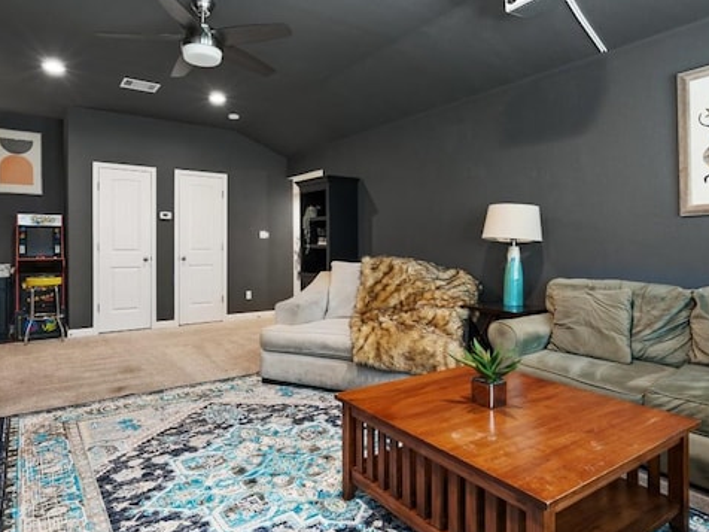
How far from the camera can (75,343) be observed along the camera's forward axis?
4881mm

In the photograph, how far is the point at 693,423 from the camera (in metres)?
1.77

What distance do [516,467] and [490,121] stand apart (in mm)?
3290

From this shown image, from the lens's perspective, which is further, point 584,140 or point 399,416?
point 584,140

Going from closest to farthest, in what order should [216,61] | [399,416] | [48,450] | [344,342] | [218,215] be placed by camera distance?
[399,416] → [48,450] → [216,61] → [344,342] → [218,215]

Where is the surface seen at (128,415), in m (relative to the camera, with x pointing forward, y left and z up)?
(2.86, 1.48, -0.97)

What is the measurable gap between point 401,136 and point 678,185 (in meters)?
2.61

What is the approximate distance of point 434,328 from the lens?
3289 mm

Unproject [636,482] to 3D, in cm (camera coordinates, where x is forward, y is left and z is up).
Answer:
(190, -111, -85)

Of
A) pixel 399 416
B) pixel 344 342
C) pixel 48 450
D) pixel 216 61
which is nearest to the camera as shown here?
pixel 399 416

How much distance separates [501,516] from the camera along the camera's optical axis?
1.64 metres

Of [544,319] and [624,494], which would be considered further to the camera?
[544,319]

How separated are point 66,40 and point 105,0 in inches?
34.9

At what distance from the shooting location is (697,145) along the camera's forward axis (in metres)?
2.87

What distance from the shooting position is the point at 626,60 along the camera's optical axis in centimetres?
313

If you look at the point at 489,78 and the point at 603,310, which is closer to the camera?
the point at 603,310

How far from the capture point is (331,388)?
337 cm

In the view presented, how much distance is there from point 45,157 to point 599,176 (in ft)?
20.4

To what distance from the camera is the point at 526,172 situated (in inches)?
148

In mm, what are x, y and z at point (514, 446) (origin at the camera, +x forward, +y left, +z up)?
(1547, -522, -592)

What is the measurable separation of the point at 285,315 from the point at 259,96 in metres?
2.60

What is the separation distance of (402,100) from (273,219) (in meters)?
3.13

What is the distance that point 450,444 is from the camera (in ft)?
5.07
